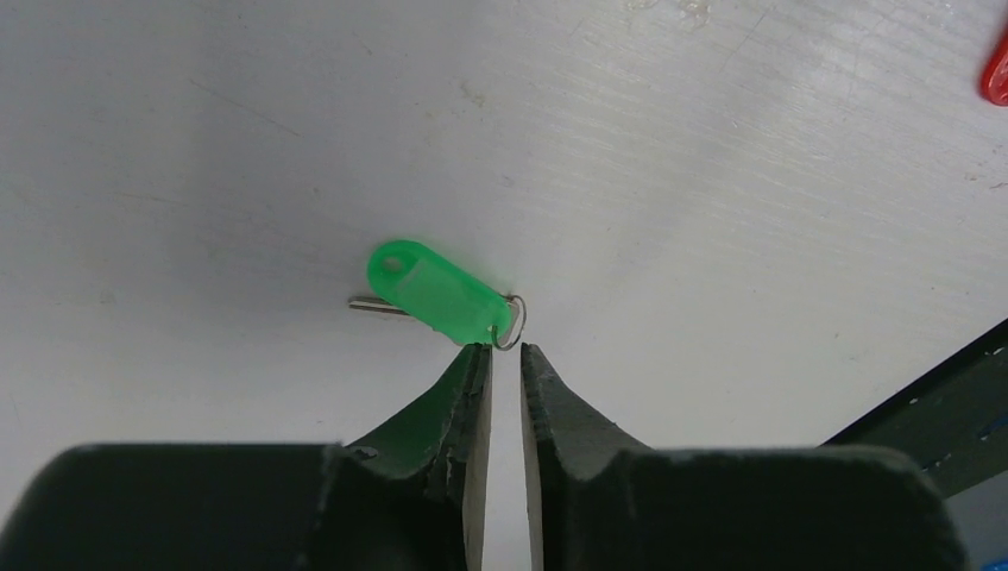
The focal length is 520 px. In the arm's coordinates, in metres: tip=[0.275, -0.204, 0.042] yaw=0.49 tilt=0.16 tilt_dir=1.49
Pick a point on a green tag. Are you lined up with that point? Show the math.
Green tag: pixel (417, 280)
Where the gripper would land: (502, 321)
Error right in the image ≈ -0.024 m
Error up in the image ≈ 0.017 m
Image right, in the arm's axes = (cos(yaw), sin(yaw)) = (cos(0.49), sin(0.49)) = (0.882, 0.471)
Image up, in the arm's axes = (-sin(yaw), cos(yaw)) = (-0.471, 0.882)
Move = error right × image right + error up × image up = -0.024 × (0.882, 0.471) + 0.017 × (-0.471, 0.882) = (-0.029, 0.004) m
New position = tip + move = (0.275, -0.204) + (-0.029, 0.004) = (0.246, -0.200) m
Length of the move = √((-0.029)² + 0.004²) = 0.029 m
Lined up (within 0.02 m)? 0.029 ≥ 0.02, so no
